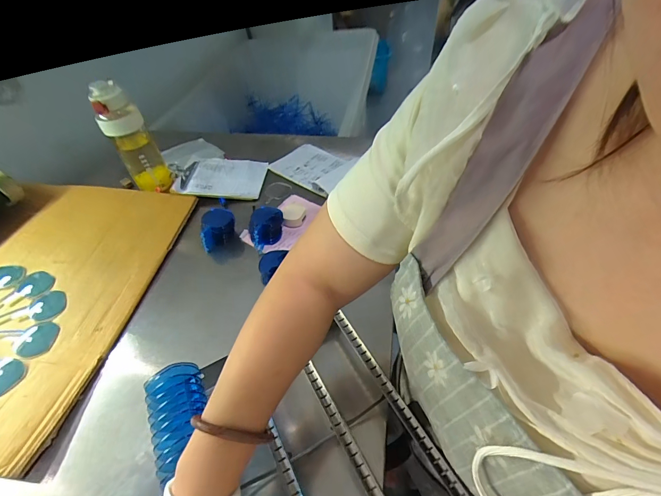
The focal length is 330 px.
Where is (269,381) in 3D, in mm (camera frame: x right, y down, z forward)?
(-56, 122, 304)

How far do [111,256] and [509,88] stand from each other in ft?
2.56

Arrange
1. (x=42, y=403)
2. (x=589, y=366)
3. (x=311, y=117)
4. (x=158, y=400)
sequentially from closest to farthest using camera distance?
(x=589, y=366) → (x=158, y=400) → (x=42, y=403) → (x=311, y=117)

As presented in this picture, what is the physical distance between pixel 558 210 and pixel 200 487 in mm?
338

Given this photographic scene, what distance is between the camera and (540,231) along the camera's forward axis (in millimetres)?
213

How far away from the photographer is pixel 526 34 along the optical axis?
0.20 metres

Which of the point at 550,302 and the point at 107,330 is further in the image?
the point at 107,330

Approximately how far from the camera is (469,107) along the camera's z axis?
0.693 feet

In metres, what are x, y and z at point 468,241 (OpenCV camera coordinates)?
(0.097, -0.005, 0.233)

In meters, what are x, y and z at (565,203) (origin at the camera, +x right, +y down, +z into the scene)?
(0.141, -0.027, 0.199)

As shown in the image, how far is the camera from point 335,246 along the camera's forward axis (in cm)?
31.4

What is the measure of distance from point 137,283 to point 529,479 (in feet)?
2.21

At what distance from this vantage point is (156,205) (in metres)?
0.81

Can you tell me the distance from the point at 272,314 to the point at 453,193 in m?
0.20

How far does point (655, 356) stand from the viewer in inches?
6.89

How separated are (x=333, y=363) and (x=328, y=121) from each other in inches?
79.44

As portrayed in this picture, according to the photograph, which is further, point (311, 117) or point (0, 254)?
point (311, 117)

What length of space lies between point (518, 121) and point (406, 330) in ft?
0.55

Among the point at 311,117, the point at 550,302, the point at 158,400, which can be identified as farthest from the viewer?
the point at 311,117

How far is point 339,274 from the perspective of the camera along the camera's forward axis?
1.042ft

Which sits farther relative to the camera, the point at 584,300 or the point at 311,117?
the point at 311,117

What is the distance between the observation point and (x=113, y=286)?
2.133ft

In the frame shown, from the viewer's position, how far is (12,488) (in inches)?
17.79
